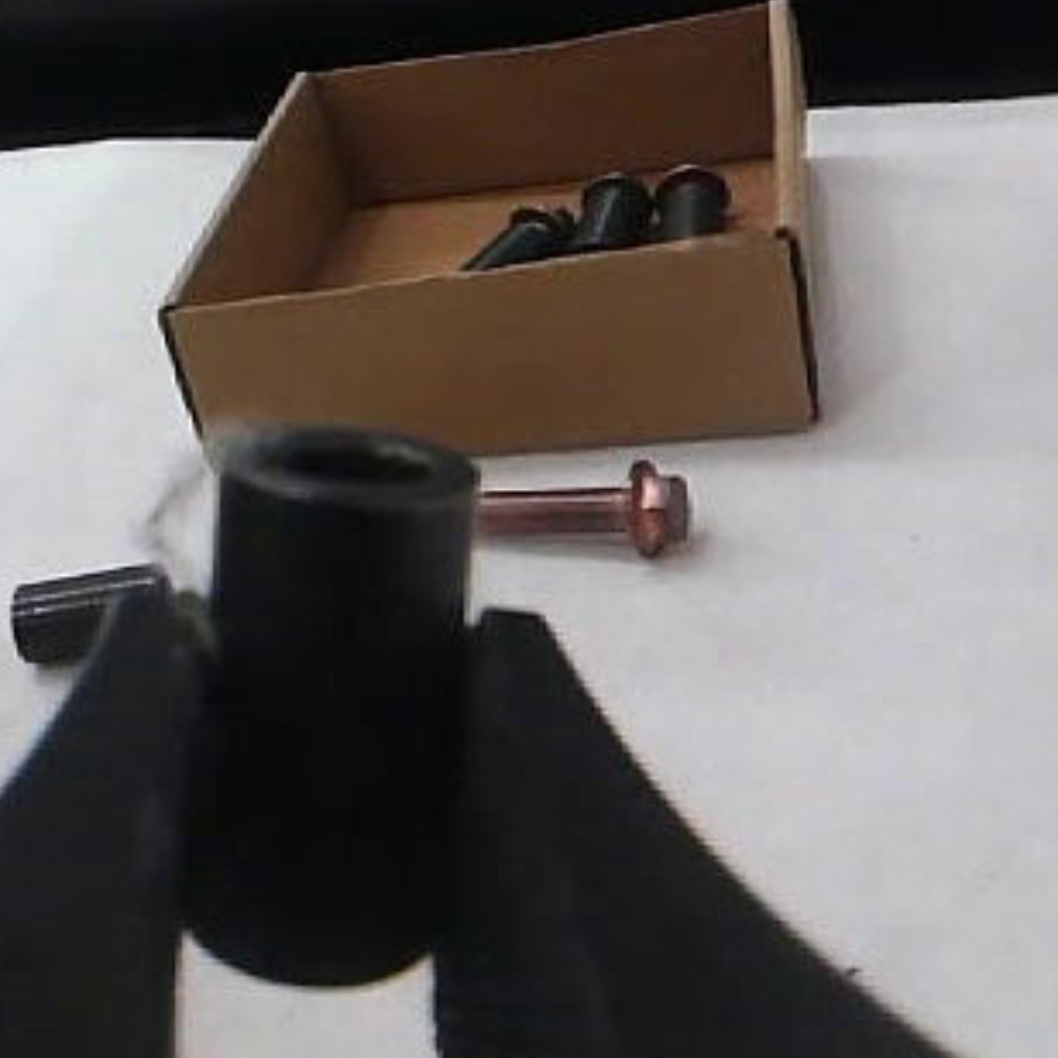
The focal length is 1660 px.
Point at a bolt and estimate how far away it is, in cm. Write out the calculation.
Pixel: (647, 513)
Endpoints: (505, 491), (689, 515)
Size in pixels = √((689 − 505)² + (515 − 491)²) = 186 px
True size ≈ 4.0 cm
Distance from the camera = focal length × true size / size in pixels = 1660 × 4.0 / 186 = 35.7 cm
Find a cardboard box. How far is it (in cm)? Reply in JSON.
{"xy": [328, 307], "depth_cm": 37.9}
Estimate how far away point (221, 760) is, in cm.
11.0
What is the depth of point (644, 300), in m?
0.360
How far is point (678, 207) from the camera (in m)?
0.440
